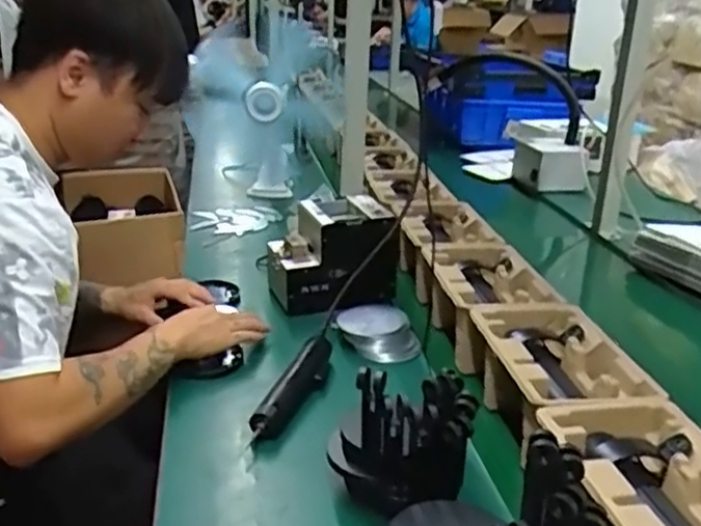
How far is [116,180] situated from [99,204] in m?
0.101

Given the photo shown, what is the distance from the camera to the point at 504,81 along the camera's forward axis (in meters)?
2.001

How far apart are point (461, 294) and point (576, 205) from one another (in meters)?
0.880

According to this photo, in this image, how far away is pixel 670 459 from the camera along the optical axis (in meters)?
0.676

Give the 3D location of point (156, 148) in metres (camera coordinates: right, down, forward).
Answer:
(-0.555, -0.327, 2.078)

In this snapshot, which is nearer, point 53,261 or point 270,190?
point 53,261

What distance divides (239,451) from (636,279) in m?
0.875

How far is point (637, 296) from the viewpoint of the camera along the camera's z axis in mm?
1376

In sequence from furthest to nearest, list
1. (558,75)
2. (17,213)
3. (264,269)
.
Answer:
(558,75)
(264,269)
(17,213)

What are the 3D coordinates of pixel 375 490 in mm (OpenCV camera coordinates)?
(24, 220, 712)

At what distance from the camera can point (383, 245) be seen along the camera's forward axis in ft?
3.537

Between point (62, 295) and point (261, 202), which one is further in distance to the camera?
point (261, 202)

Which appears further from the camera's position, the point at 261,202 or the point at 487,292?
the point at 261,202

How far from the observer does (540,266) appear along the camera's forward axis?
186.0 cm

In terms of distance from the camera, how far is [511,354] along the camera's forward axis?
0.829 metres

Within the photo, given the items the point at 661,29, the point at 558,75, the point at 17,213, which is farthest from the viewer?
the point at 661,29

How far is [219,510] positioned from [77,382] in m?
0.217

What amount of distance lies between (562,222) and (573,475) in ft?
4.315

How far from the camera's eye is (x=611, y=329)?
154.3 centimetres

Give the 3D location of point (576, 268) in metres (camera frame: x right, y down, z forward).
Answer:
(0.544, 0.012, 1.773)

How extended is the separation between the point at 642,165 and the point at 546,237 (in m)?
0.371

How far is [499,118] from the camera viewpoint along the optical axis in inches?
82.69

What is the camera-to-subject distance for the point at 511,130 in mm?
2117
